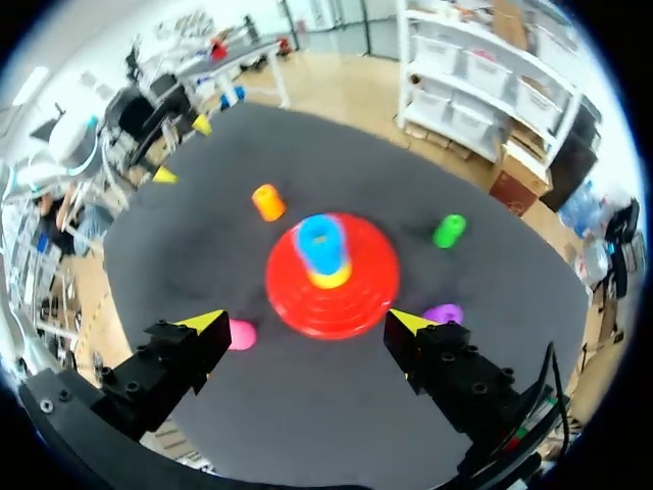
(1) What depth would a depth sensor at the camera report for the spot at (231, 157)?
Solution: 0.44 m
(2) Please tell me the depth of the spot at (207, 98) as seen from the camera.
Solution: 2.39 m
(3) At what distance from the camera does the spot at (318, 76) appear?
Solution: 2.14 m
